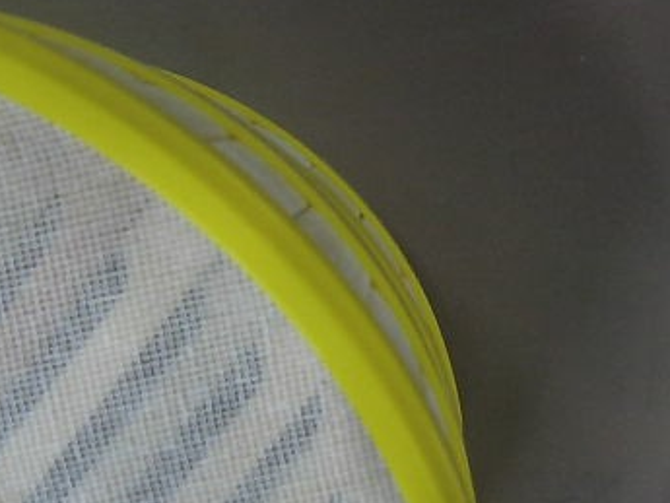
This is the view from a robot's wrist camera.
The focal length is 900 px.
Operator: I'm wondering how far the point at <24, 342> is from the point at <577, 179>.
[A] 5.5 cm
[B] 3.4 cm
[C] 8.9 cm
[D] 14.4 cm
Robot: [D]
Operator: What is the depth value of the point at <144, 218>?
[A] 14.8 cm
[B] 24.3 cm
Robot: [A]
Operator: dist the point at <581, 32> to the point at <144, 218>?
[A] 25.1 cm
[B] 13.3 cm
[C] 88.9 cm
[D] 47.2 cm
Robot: [B]
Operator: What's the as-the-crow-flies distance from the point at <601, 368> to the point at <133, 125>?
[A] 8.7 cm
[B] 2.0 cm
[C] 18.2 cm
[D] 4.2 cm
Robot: [C]
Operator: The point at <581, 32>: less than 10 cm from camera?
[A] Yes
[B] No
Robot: [B]
